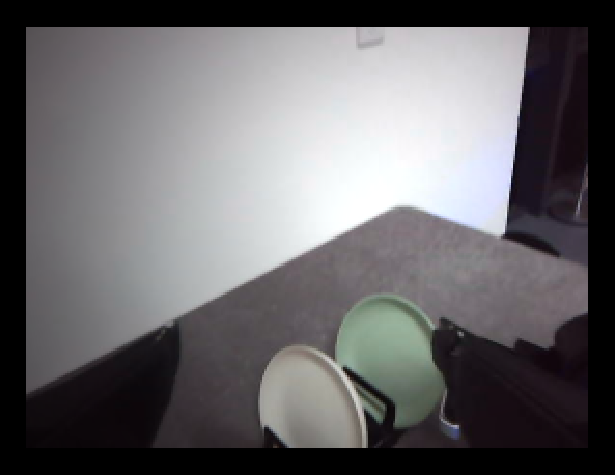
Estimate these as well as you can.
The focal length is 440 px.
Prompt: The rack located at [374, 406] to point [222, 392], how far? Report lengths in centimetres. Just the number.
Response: 27.3

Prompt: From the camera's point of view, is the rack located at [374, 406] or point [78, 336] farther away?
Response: point [78, 336]

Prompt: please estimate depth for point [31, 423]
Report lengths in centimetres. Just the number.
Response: 7.6

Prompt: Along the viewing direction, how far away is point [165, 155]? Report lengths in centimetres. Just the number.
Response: 82.5

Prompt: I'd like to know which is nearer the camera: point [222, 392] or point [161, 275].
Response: point [222, 392]

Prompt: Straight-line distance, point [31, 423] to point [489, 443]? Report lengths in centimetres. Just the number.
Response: 9.6

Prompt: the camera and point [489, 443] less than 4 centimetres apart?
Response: no

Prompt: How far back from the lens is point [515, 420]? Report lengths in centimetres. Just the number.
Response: 9.3

